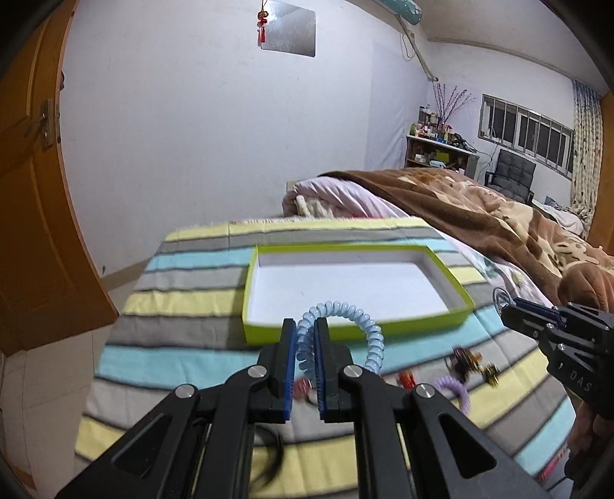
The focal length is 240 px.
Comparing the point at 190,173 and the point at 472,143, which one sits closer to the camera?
the point at 190,173

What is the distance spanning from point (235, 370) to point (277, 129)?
4.483 feet

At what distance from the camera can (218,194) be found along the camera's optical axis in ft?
4.015

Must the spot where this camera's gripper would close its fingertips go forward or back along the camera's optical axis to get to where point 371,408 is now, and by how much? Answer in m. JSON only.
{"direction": "back", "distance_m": 0.072}

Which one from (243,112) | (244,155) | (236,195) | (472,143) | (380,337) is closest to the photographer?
(380,337)

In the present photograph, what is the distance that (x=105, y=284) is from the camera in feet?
3.119

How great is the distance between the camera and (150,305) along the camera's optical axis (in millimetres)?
265

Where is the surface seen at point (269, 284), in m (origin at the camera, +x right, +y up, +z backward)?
(-0.045, -0.028, -0.314)

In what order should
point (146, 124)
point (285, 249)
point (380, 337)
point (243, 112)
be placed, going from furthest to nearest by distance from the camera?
1. point (243, 112)
2. point (146, 124)
3. point (285, 249)
4. point (380, 337)

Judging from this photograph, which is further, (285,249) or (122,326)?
(285,249)

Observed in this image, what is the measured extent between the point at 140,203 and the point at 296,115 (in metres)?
1.028

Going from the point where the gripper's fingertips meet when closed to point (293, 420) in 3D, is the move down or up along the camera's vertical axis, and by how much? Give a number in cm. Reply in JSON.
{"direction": "down", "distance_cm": 9.8}

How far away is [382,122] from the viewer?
171.9cm

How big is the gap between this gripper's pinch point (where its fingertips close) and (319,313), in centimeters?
1.2

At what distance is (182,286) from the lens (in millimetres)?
304

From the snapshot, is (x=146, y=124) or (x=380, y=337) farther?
(x=146, y=124)

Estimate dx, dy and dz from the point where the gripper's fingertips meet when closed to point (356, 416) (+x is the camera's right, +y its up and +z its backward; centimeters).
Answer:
(1.8, -1.5, 6.7)

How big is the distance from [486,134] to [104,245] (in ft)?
10.836

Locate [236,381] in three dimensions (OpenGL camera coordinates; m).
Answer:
(-0.023, -0.041, -0.072)

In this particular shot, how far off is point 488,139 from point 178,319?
9.355 feet

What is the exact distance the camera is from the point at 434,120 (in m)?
1.951

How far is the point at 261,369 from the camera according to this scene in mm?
79

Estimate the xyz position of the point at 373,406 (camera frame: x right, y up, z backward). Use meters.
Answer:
(0.021, -0.043, -0.060)

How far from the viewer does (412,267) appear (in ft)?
1.165

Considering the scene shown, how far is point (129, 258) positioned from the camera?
104.4 centimetres

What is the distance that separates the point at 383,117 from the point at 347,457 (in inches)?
87.44

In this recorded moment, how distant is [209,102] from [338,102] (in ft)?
2.963
